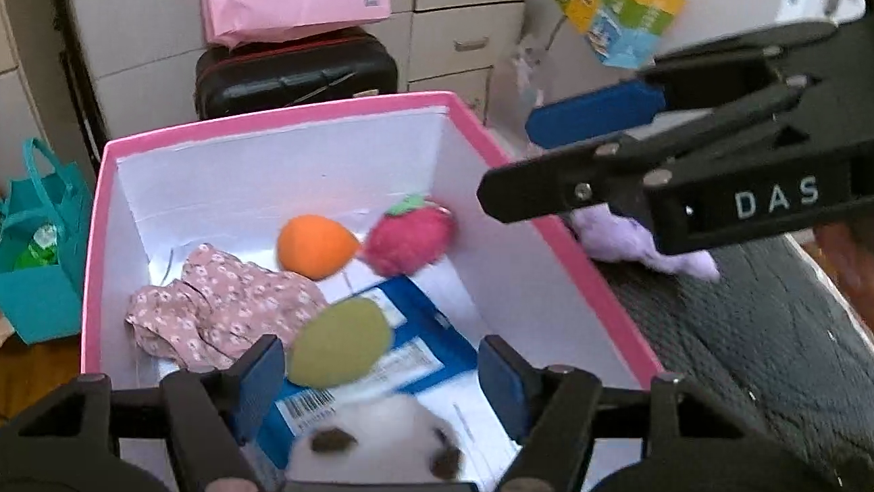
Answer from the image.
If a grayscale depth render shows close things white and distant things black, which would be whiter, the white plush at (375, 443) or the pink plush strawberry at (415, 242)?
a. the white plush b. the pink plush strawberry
a. the white plush
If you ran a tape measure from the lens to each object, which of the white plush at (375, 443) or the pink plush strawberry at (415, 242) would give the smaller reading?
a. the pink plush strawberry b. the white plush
b. the white plush
